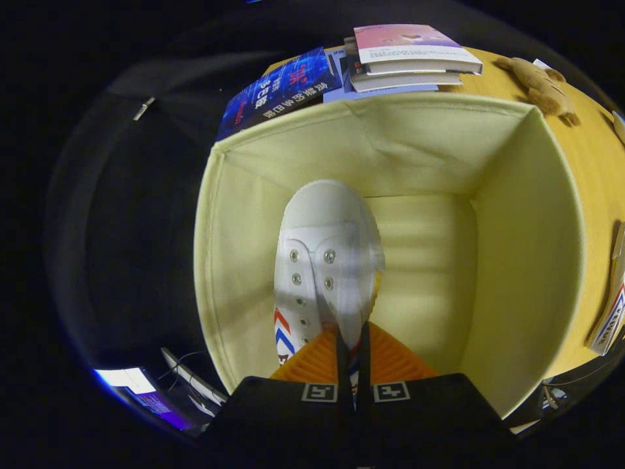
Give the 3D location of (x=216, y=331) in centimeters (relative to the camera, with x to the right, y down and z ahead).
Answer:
(-7.2, 7.5, 12.6)

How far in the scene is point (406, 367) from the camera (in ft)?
0.238

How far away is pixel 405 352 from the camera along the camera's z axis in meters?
0.086

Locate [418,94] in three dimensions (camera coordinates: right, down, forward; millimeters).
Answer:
(43, -76, 69)

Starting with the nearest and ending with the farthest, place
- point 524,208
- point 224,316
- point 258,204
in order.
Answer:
point 524,208 → point 224,316 → point 258,204

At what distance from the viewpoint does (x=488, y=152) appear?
94 millimetres

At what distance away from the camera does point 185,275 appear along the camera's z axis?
67.4cm

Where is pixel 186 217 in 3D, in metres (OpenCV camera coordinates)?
(-0.461, -0.074, 0.676)

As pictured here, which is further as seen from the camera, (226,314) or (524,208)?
(226,314)

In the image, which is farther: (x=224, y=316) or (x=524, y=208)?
(x=224, y=316)

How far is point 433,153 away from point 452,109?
52 millimetres

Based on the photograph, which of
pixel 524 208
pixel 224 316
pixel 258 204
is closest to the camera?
pixel 524 208

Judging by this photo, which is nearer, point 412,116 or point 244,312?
point 412,116

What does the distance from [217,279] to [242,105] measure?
39.1 cm

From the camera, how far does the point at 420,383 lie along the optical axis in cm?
5.2

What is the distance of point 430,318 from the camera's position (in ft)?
0.658

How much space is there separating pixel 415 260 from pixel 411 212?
0.063 m

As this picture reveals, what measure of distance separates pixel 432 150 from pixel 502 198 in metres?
0.074

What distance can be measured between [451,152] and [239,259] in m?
0.174

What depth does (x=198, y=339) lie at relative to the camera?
67.4cm

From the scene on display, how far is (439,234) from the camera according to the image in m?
0.202

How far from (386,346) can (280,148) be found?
0.148 meters

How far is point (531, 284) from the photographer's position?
0.072m
